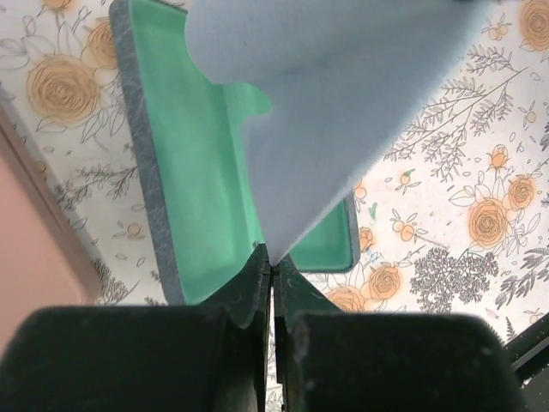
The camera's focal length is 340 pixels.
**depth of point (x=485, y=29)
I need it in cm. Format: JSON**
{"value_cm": 26.5}

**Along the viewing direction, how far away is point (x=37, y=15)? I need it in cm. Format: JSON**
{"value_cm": 19.4}

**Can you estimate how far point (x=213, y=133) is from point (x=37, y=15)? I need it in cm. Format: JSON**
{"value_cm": 12.1}

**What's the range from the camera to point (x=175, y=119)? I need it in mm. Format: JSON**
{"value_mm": 183}

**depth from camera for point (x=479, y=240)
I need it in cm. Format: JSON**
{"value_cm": 27.8}

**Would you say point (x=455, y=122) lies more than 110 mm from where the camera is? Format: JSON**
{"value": true}

